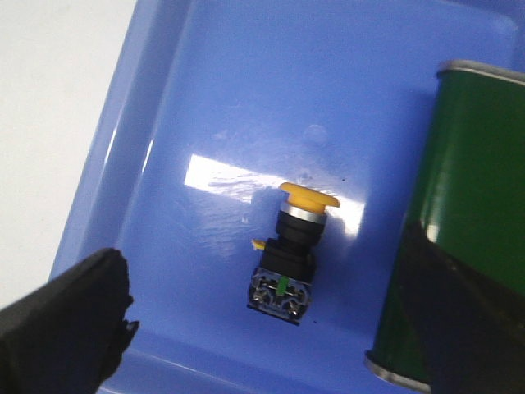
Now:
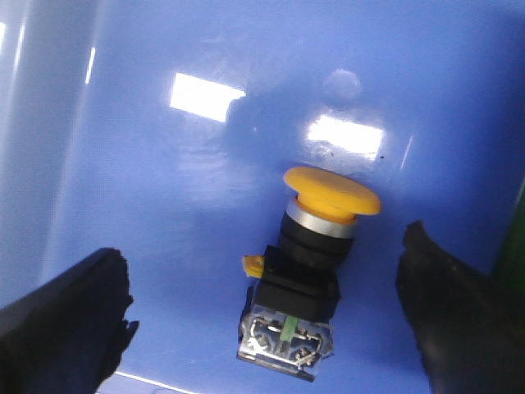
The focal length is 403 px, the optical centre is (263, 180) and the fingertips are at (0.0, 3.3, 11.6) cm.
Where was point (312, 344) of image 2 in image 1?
[298, 297]
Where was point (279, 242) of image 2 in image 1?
[276, 231]
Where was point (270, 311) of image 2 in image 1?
[269, 272]
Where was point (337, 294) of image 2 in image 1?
[314, 263]
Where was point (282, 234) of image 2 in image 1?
[278, 223]
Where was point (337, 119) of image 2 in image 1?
[314, 156]
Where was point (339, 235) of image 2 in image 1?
[314, 220]
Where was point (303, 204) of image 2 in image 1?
[290, 202]
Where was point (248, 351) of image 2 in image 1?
[255, 303]
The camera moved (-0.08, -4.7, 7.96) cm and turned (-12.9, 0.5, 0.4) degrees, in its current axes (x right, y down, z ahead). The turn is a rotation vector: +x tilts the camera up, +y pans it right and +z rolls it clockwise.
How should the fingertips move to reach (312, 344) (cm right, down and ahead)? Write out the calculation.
Same point in image 1: (298, 297)
Lens distortion: small
With the camera's turn undone = (298, 297) rotated by (12.9, -0.5, -0.4) degrees = (294, 203)
Shift in y = 203 - 344 = -141 px
Pixels from centre = 203 - 180 = 23 px
Depth = (focal length * move down - pixels from centre * move ahead) / shift = (403 * (-4.7) - 23 * 7.96) / (-141) = (-1894.1 - 183.08) / (-141) = -2077.18 / (-141) = 14.7 cm
Right of the camera = (x - centre x) * depth / focal length = (312 - 263) * 14.7 / 403 = 1.8 cm
Down from the camera = (y - centre y) * depth / focal length = (344 - 180) * 14.7 / 403 = 6.0 cm
From the fingertips = (right, down, depth) - fingertips = (1.8, 6.0, 14.7) - (0.0, 3.3, 11.6) = (1.8, 2.7, 3.1) cm
Between the fingers? no
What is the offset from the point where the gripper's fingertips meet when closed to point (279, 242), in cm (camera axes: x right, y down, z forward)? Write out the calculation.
Same point in image 1: (276, 231)
Lens distortion: small
With the camera's turn undone = (276, 231) rotated by (12.9, -0.5, -0.4) degrees = (272, 140)
Shift in y = 140 - 242 = -102 px
Pixels from centre = 140 - 180 = -40 px
Depth = (focal length * move down - pixels from centre * move ahead) / shift = (403 * (-4.7) - (-40) * 7.96) / (-102) = (-1894.1 - (-318.4)) / (-102) = -1575.7 / (-102) = 15.4 cm
Right of the camera = (x - centre x) * depth / focal length = (279 - 263) * 15.4 / 403 = 0.6 cm
Down from the camera = (y - centre y) * depth / focal length = (242 - 180) * 15.4 / 403 = 2.4 cm
From the fingertips = (right, down, depth) - fingertips = (0.6, 2.4, 15.4) - (0.0, 3.3, 11.6) = (0.6, -0.9, 3.8) cm
Between the fingers? no
